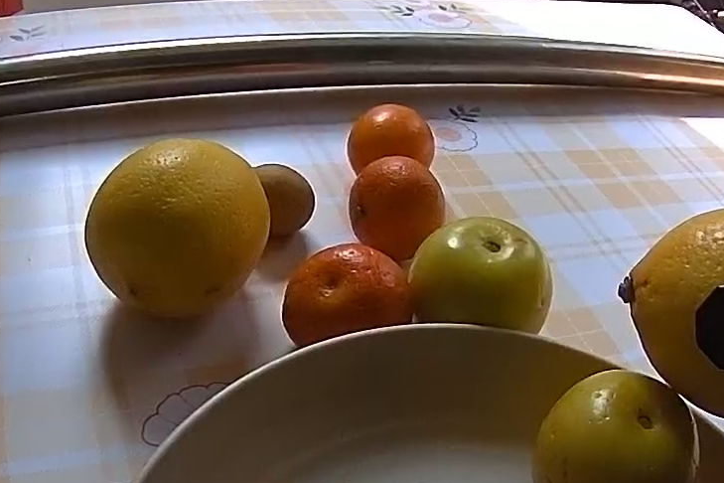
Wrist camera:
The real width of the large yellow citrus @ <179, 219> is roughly 5 centimeters.
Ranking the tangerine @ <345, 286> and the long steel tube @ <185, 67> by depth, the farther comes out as the long steel tube.
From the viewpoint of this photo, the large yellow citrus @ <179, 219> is 21 centimeters away.
